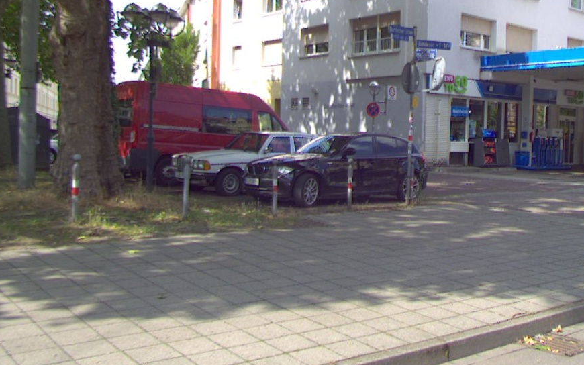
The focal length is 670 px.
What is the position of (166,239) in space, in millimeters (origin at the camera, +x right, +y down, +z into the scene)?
(-1496, 665, 8345)

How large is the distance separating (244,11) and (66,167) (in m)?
30.5

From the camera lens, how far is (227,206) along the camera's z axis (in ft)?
40.1

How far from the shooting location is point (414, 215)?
11429 millimetres

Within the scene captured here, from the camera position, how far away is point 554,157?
30671mm

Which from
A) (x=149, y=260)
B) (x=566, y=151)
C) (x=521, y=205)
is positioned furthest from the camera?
(x=566, y=151)

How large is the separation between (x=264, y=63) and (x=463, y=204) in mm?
27106

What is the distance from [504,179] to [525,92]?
858 centimetres

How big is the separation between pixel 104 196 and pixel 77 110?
55.2 inches

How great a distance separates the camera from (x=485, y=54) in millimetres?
28239

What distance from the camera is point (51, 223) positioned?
905 centimetres

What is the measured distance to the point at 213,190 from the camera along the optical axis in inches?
609

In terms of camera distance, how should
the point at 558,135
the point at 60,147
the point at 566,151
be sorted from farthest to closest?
the point at 566,151 → the point at 558,135 → the point at 60,147

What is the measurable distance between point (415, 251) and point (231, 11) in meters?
35.3

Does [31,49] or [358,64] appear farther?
[358,64]

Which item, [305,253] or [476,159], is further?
[476,159]

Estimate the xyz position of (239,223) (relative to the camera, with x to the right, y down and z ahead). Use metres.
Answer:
(-0.74, 0.56, 9.94)

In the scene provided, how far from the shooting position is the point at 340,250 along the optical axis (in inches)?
320

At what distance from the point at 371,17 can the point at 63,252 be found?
24.1 meters

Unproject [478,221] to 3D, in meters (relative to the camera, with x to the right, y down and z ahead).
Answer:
(3.11, 0.64, 10.87)

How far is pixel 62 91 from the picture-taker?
11.1m

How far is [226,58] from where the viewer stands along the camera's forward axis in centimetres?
4196

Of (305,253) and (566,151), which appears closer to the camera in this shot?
(305,253)
